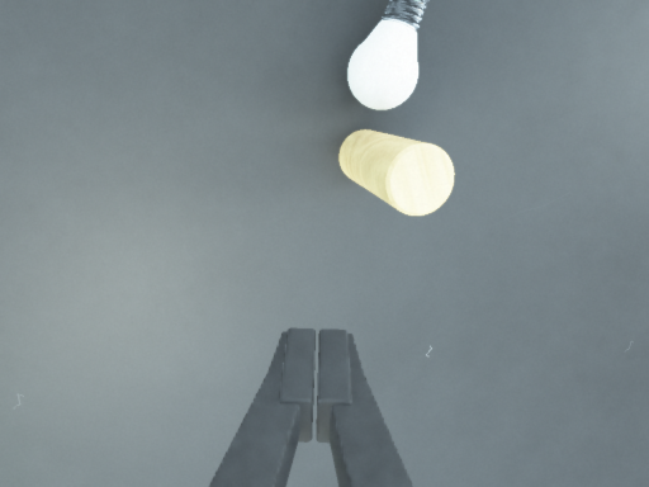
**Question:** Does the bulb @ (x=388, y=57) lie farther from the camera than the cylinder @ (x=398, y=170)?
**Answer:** Yes.

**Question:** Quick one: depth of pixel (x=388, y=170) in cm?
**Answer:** Roughly 15.3 cm.

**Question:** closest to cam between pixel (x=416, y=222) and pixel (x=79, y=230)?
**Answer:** Pixel (x=79, y=230).

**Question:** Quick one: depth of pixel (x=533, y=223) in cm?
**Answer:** Roughly 25.4 cm.

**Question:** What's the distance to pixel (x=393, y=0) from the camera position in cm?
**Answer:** Roughly 18.4 cm.

